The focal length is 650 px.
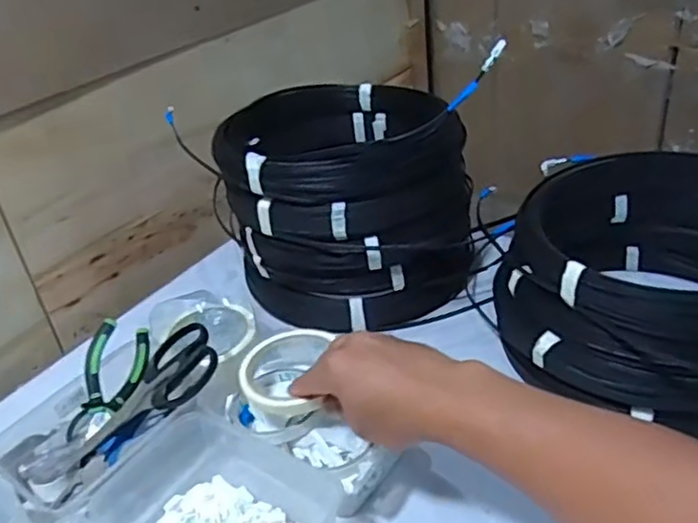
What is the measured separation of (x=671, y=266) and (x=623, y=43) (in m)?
0.614

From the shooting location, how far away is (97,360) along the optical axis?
60.4cm

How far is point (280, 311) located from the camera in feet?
2.500

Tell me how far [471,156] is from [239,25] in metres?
0.626

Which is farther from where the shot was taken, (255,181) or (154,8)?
(154,8)

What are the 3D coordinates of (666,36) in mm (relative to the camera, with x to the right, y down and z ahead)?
(551, -391, 1131)

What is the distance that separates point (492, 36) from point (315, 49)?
39.3 cm

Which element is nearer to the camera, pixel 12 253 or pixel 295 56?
pixel 12 253

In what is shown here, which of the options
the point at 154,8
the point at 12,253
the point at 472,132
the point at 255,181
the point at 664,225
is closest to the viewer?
the point at 255,181

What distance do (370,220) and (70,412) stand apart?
0.342 m

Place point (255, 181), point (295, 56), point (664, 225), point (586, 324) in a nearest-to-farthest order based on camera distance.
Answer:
point (586, 324), point (255, 181), point (664, 225), point (295, 56)

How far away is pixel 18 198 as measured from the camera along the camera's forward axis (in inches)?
31.05

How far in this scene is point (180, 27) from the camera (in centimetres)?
92.8

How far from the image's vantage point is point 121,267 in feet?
3.068

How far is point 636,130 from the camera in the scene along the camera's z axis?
4.046 feet

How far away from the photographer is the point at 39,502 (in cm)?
53.6

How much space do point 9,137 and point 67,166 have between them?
79mm

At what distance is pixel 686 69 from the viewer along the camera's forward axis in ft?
3.737

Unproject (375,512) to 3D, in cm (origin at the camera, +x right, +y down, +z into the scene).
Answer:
(2.2, 20.8, 53.7)

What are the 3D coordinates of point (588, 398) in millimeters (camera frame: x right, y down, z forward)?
(211, 121, 574)

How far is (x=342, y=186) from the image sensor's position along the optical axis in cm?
64.3

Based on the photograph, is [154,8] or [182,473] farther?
[154,8]

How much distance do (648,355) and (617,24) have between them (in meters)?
0.850
